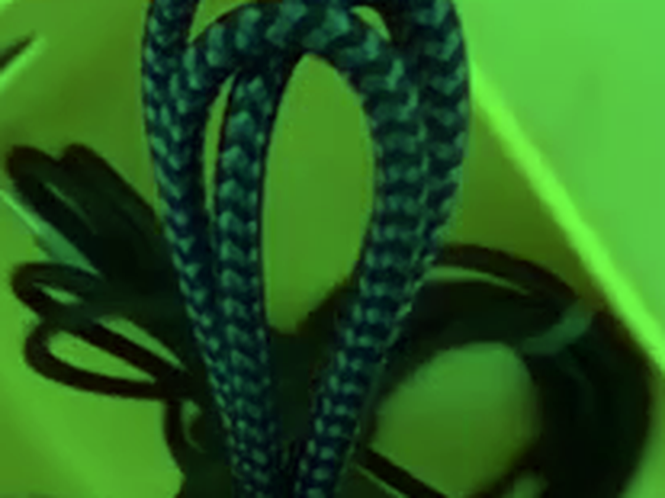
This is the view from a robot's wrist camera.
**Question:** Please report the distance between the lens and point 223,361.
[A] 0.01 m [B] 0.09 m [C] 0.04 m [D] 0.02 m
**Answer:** B

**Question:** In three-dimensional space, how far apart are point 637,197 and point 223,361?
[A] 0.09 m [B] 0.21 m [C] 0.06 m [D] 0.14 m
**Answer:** D

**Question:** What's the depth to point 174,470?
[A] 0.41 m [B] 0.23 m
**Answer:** B

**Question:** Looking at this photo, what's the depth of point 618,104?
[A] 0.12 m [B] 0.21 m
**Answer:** B

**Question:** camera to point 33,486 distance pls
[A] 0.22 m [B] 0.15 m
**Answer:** A

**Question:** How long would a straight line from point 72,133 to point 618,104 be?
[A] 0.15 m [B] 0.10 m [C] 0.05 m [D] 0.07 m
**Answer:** B

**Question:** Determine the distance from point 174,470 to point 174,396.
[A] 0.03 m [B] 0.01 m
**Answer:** A

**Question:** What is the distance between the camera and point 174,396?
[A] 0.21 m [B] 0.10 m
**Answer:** A

